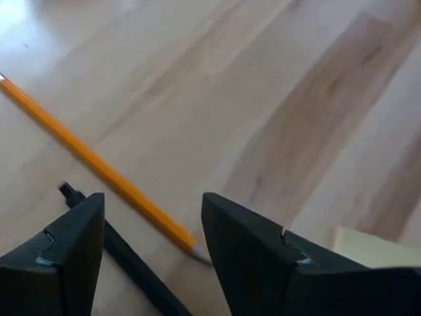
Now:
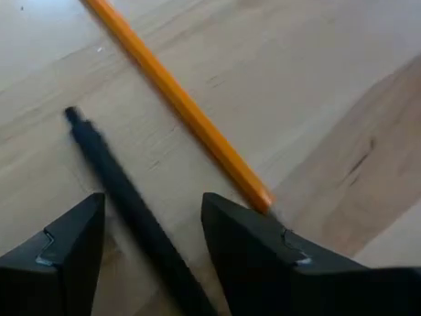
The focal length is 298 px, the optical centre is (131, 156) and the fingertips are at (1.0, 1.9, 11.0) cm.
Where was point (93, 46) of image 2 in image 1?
[46, 148]
